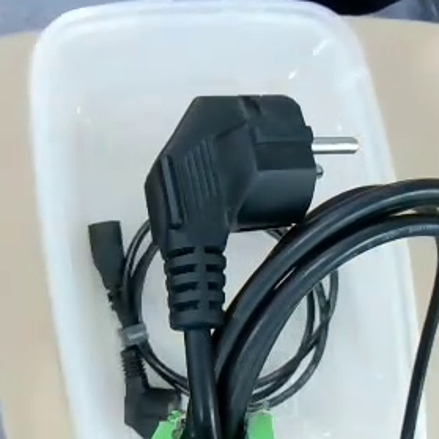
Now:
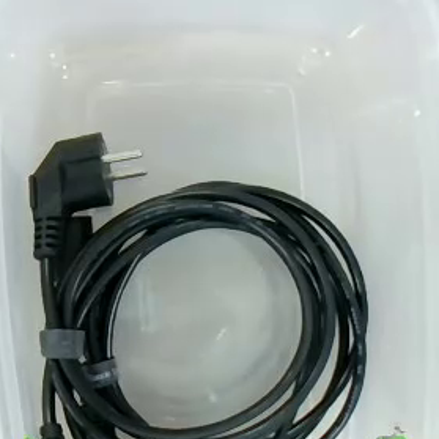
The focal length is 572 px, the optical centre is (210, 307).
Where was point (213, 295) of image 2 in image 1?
hidden
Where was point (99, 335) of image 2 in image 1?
[130, 304]
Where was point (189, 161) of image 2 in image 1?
hidden
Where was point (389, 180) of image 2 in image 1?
[325, 176]
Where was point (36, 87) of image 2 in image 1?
[69, 132]
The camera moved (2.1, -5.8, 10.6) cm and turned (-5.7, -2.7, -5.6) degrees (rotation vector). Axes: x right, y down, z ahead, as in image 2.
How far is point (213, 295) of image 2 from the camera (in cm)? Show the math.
In image 1: hidden, so can't triangulate
Depth by eye ≈ 31.4 cm
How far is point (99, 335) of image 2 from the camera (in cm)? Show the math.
In image 1: (130, 304)
Lens distortion: small
Without the rotation = (130, 304) rotated by (5.7, 2.7, 5.6) degrees = (160, 241)
Shift in y = 241 − 335 = -94 px
Pixels from centre = 241 − 307 = -66 px
Depth = (focal length × move down − pixels from centre × move ahead) ÷ shift = (572 × (-5.8) − (-66) × 10.6) ÷ (-94) = (-3317.6 − (-699.6)) ÷ (-94) = -2618 ÷ (-94) = 27.9 cm
